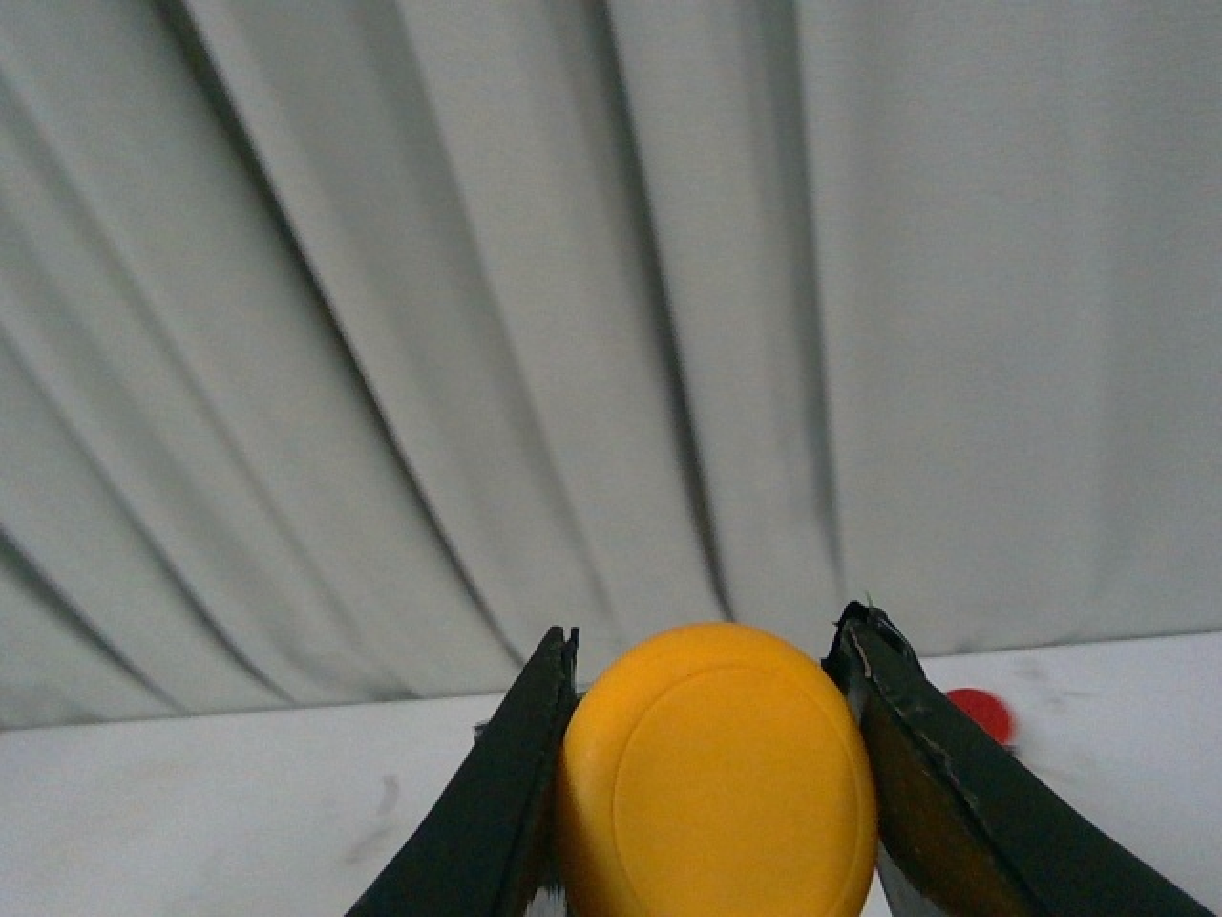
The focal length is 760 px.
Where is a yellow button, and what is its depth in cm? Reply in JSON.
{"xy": [715, 791], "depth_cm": 7.5}
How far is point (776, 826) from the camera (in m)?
0.07
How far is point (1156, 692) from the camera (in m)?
0.42
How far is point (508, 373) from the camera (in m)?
0.41
